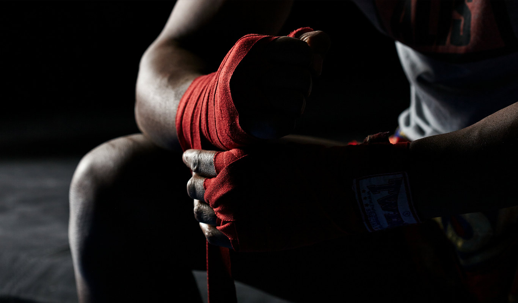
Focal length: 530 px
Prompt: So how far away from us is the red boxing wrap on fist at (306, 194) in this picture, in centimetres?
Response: 51.5 cm

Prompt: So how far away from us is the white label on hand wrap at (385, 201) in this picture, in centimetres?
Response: 51.5 cm

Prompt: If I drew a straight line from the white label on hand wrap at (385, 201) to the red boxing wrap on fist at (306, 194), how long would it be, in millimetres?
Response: 76 mm

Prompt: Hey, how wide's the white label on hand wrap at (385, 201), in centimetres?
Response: 6.4 cm

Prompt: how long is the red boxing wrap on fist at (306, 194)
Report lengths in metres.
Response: 0.196 m

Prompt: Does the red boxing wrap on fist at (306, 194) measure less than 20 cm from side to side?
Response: yes

